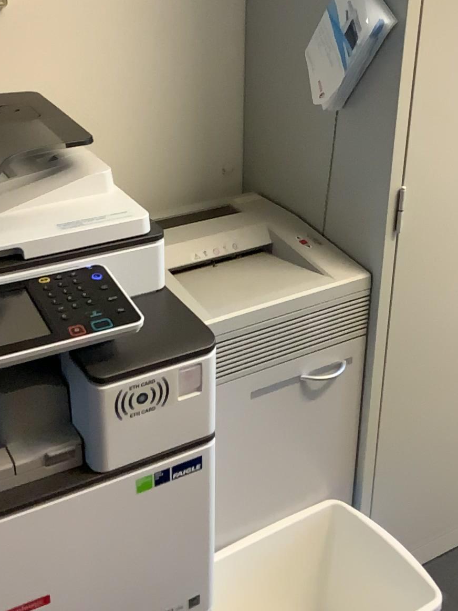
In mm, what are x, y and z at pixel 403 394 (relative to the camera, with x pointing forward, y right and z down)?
(1762, 364, 184)

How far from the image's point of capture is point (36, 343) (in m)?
1.02

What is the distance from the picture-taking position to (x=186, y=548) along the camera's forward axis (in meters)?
1.30

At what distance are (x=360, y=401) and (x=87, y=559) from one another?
0.70 metres

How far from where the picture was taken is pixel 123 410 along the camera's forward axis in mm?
1130

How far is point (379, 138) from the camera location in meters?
1.45

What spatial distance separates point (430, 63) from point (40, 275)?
0.76m

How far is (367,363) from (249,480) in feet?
1.06

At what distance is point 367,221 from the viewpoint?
60.3 inches

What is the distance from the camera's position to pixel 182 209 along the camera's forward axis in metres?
1.84

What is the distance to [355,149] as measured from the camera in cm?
152

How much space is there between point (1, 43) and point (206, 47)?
443 mm

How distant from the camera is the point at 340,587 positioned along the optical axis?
72.0 inches

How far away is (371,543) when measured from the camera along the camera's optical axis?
1706 mm

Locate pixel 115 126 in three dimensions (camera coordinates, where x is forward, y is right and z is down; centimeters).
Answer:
(171, -23, -37)

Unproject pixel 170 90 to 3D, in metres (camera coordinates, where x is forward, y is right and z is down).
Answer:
(1.74, -0.12, -0.45)
